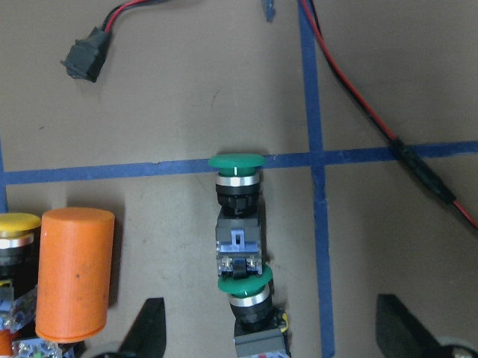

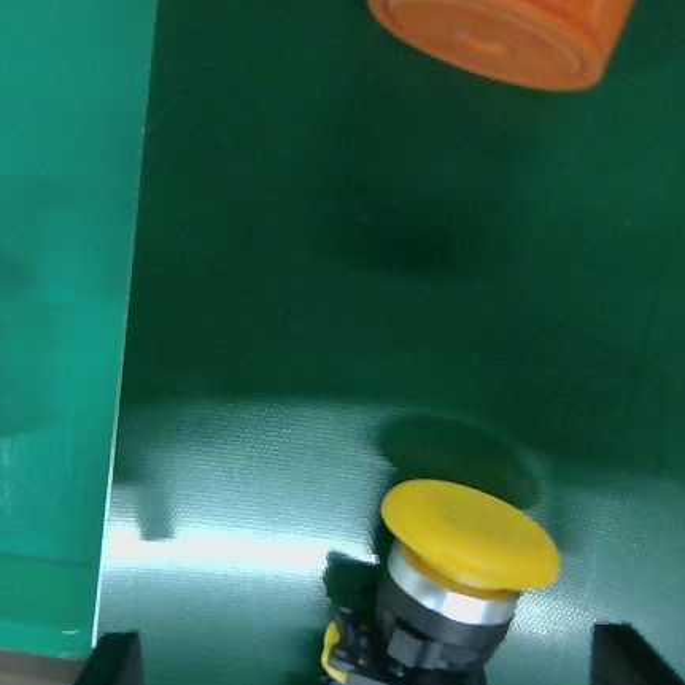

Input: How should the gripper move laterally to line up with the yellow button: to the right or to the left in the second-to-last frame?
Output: Left.
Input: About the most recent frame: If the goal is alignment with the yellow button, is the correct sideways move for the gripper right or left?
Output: Right.
